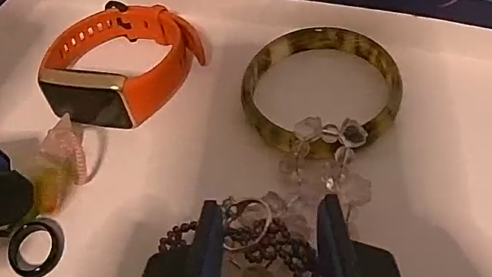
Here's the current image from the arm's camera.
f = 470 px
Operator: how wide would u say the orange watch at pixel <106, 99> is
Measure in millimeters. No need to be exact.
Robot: 66mm.
